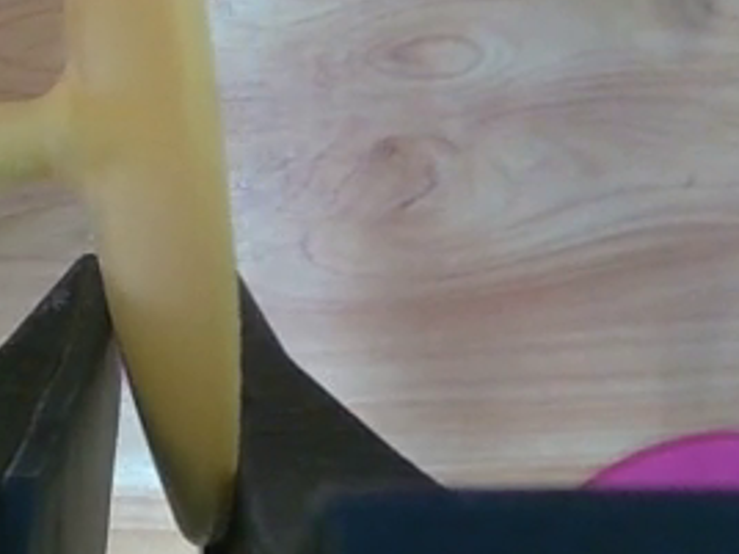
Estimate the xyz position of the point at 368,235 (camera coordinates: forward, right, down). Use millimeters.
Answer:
(171, -1, -6)

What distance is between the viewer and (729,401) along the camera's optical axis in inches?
8.20

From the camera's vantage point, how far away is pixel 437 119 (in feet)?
0.55

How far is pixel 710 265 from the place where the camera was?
19.5 centimetres

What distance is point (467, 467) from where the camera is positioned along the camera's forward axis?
7.70 inches

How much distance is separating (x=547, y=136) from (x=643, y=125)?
0.051 ft

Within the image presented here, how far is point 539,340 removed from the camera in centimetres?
18.9

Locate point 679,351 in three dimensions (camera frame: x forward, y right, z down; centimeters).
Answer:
(20.0, 4.8, 1.1)

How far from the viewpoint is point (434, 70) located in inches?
6.45

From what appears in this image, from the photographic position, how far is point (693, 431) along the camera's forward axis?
0.21m

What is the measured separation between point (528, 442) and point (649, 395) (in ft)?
0.07

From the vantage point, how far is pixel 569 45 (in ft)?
0.56

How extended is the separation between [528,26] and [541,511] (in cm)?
13.8

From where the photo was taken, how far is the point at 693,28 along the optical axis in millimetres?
176

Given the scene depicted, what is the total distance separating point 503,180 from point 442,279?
17mm

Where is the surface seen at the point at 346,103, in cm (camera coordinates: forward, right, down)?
(16.1, -0.3, -2.4)
